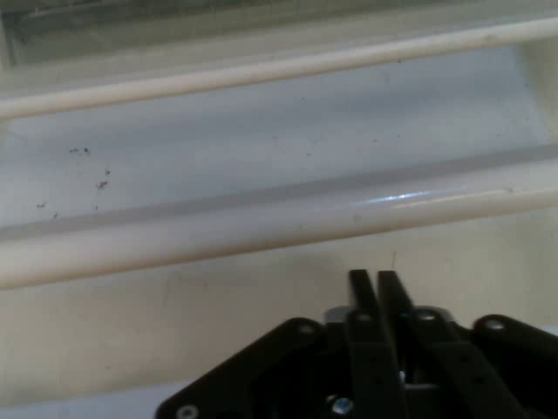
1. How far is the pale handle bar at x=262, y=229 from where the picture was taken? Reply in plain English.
The camera is 6.4 inches from the pale handle bar at x=262, y=229.
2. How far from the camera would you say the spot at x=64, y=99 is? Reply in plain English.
5.9 inches or so.
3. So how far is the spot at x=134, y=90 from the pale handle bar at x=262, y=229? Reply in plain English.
My estimate is 2.2 inches.
